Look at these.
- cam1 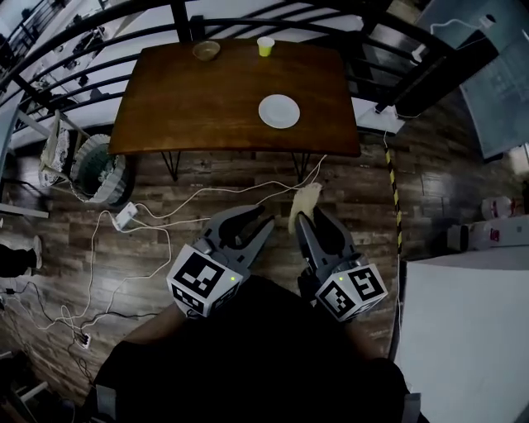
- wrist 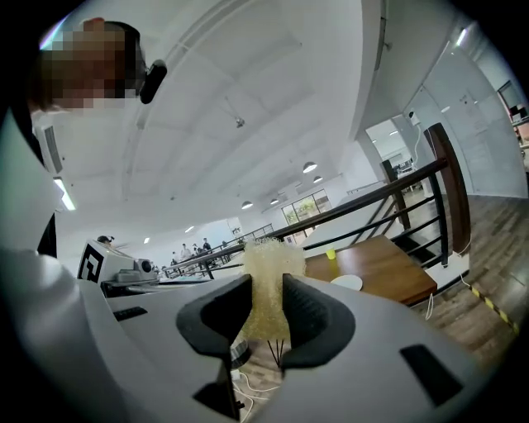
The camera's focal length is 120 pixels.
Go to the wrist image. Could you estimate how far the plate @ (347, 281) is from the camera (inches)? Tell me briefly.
18.7 inches from the camera.

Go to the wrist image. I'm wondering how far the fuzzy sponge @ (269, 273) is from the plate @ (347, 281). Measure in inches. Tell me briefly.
roughly 22.9 inches

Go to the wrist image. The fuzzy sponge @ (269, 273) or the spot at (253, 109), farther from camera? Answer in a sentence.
The more distant is the spot at (253, 109).

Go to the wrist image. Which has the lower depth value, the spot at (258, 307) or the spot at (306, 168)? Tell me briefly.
The spot at (258, 307), I think.

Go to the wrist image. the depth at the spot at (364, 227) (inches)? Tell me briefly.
Close to 33.3 inches.

